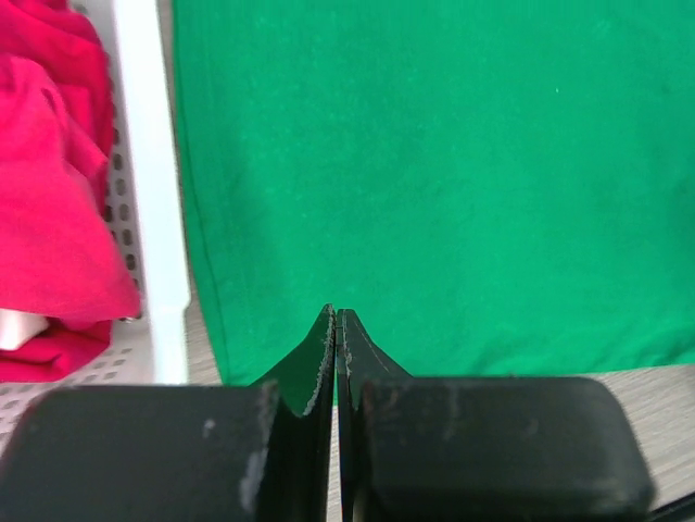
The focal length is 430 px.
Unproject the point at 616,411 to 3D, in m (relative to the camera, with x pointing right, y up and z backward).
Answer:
(0.021, -0.012, -0.034)

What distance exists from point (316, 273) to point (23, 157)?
0.555 ft

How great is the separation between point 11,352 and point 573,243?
36.4cm

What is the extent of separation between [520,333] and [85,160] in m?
0.296

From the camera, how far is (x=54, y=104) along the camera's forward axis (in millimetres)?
195

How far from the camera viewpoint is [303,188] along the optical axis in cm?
28.8

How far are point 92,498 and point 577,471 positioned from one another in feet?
0.112

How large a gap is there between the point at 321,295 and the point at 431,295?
7.8 centimetres

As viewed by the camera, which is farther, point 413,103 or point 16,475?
point 413,103

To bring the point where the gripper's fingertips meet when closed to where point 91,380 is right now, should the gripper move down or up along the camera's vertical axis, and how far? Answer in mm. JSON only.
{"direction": "down", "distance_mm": 43}

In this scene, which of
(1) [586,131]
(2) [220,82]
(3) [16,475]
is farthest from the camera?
(1) [586,131]

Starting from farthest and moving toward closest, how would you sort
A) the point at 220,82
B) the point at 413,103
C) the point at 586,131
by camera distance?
1. the point at 586,131
2. the point at 413,103
3. the point at 220,82

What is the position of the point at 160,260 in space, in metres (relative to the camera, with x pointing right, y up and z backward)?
(-0.078, 0.001, -0.177)

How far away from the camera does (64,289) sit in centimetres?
19.7

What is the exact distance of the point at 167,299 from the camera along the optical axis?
7.01 inches

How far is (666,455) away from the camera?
0.339 meters

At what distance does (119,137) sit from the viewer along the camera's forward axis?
25.6cm

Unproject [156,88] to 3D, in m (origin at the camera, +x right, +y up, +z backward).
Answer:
(-0.080, 0.073, -0.176)

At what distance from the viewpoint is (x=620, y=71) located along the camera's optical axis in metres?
0.322

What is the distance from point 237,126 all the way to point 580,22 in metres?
0.266

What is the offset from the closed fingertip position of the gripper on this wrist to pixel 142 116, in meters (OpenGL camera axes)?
(-0.082, 0.079, -0.026)

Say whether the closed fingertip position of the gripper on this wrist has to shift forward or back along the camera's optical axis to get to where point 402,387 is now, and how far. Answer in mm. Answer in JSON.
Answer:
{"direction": "back", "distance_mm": 115}

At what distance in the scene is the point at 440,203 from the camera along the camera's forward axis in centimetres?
30.3

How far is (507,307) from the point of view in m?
0.312

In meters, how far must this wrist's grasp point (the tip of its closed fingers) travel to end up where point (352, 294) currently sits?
0.145

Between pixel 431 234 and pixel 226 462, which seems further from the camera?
pixel 431 234

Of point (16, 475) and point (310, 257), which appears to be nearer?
point (16, 475)
